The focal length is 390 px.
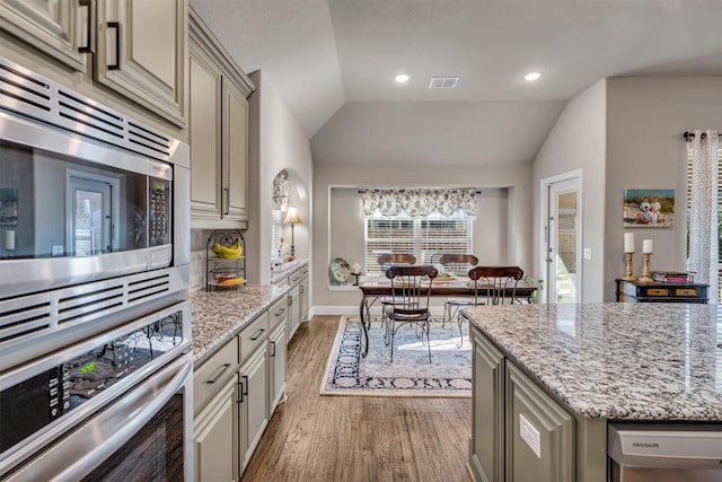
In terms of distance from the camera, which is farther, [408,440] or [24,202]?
[408,440]

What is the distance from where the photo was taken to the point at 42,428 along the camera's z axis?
623mm

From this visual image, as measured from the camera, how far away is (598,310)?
6.77 ft

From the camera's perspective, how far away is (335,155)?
573 cm

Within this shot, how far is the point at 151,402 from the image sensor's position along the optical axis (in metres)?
0.91

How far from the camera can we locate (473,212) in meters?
6.16

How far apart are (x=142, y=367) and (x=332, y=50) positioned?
3.26 m

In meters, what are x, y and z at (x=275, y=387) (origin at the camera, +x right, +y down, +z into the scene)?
(-0.58, 1.01, 2.66)

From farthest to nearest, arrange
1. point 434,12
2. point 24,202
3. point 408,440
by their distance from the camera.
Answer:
point 434,12 → point 408,440 → point 24,202

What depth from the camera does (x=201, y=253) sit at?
112 inches

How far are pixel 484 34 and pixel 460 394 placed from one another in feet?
9.84

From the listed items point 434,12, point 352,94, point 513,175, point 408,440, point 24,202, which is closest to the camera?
point 24,202

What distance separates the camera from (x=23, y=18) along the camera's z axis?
63 centimetres

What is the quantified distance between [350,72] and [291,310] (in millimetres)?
2624

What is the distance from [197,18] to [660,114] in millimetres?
4484

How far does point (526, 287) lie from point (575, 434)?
124 inches

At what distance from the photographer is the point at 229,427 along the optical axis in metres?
1.75

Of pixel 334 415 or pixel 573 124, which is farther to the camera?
pixel 573 124

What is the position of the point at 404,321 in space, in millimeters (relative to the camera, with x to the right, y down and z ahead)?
(437, 805, 3898)

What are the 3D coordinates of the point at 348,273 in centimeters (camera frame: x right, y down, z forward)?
(-20, 51, 609)

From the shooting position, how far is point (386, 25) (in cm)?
312

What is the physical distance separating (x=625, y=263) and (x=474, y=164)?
8.20ft

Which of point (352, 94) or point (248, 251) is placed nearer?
point (248, 251)
